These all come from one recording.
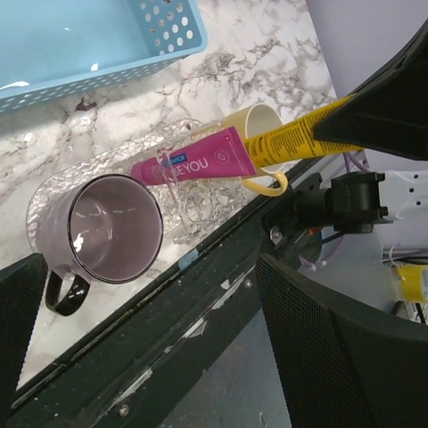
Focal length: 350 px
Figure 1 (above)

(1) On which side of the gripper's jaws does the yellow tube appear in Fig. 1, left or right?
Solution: Right.
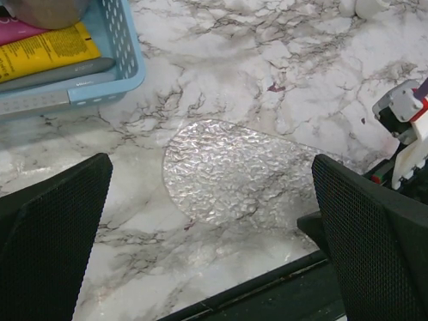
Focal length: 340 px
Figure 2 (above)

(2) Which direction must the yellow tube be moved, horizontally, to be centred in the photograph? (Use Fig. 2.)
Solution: Right.
